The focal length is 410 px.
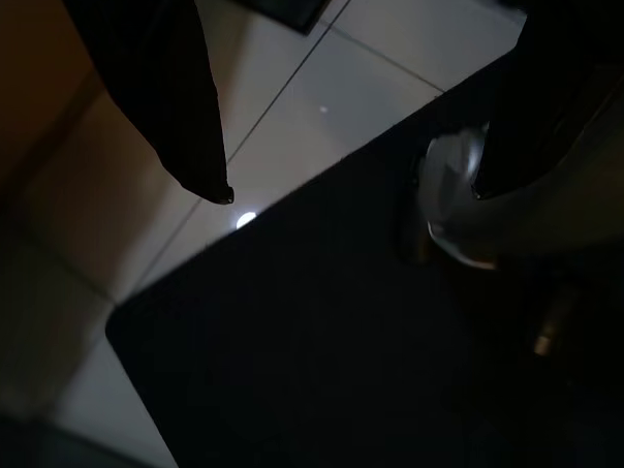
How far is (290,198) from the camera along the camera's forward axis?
64.3 centimetres

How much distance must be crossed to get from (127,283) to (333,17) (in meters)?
0.547

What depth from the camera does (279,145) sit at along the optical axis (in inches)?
25.90

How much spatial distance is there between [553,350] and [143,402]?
60.0 cm

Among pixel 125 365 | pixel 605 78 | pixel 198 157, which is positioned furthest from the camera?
pixel 125 365

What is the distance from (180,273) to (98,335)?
16.8cm

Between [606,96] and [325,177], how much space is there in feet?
1.900

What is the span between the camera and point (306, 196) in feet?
2.102

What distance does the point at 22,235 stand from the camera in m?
0.771

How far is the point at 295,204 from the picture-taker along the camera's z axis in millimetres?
641

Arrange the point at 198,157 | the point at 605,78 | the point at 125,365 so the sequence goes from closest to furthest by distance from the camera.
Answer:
the point at 605,78 → the point at 198,157 → the point at 125,365

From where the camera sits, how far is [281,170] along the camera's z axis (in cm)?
65.1

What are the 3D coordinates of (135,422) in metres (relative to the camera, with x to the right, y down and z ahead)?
(-0.264, 0.282, 0.608)

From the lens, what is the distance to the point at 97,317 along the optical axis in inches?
26.05

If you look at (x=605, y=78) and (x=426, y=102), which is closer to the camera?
(x=605, y=78)

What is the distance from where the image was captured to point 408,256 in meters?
0.602

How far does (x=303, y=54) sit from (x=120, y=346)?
55.0cm

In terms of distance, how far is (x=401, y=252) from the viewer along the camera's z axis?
604mm

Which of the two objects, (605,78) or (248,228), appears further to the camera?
(248,228)

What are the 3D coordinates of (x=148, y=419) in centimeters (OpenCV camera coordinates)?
(-24.4, 27.8, 60.6)

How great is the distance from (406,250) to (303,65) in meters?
0.343

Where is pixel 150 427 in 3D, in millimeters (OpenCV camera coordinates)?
(-240, 288, 603)

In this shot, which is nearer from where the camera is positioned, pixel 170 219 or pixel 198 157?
pixel 198 157
